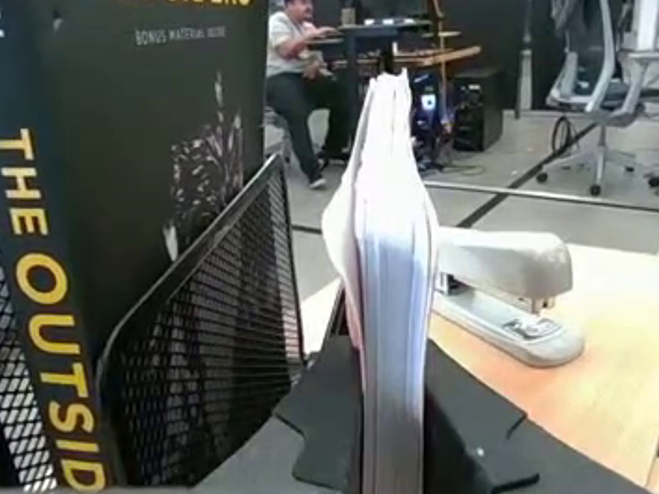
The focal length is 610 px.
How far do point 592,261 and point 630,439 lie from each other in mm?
175

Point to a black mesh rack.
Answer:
(189, 319)

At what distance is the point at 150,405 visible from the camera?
0.418ft

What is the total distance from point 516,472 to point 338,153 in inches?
159.26

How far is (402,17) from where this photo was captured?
3778mm

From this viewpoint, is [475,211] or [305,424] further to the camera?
[475,211]

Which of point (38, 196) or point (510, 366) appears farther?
point (510, 366)

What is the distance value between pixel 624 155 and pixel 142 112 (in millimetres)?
3844

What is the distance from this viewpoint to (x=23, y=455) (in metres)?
0.119

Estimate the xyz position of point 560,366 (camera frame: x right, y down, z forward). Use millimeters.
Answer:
(106, 55, 277)

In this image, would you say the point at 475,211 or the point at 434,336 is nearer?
the point at 434,336

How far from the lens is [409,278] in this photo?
82mm

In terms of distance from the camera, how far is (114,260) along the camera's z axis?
0.384ft

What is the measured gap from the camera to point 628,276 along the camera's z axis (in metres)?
0.357

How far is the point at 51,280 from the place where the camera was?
4.11 inches

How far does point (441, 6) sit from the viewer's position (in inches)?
148.05

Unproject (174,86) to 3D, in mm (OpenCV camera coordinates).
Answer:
(-37, -38, 144)

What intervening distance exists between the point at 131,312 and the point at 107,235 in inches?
0.66
